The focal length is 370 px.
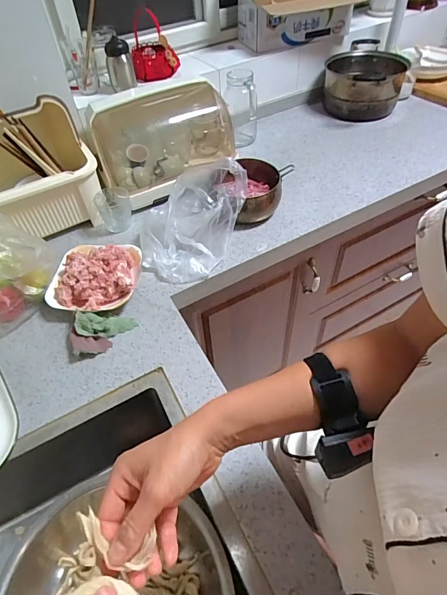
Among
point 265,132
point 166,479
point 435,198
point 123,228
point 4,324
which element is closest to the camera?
point 166,479

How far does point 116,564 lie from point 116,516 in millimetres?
39

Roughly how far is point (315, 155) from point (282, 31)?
0.423m

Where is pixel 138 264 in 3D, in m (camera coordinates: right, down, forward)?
(-0.179, -0.072, 0.751)

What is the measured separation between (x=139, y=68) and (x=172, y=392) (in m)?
0.848

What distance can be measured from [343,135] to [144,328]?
84.4cm

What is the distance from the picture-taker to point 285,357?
1176mm

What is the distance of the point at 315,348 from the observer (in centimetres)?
130.9

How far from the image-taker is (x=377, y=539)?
361 mm

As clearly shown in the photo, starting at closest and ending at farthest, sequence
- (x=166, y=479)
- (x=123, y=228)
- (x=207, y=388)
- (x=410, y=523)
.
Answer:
(x=410, y=523), (x=166, y=479), (x=207, y=388), (x=123, y=228)

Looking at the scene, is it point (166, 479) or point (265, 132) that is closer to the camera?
point (166, 479)

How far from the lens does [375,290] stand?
1.294m

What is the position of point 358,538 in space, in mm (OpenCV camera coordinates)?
(126, 226, 387)

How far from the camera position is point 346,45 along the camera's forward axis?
1165mm

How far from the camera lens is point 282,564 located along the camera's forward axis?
0.471 meters

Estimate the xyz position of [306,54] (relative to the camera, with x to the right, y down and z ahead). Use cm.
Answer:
(26.5, -77.4, 110.6)

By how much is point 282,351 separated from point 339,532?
2.379 feet

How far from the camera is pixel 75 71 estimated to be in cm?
92.1

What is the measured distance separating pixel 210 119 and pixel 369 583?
89.3 cm

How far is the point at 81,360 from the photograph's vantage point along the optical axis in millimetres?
641

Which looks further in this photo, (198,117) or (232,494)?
(198,117)

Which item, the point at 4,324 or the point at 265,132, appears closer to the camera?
the point at 4,324

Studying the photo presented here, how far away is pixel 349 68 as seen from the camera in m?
1.180
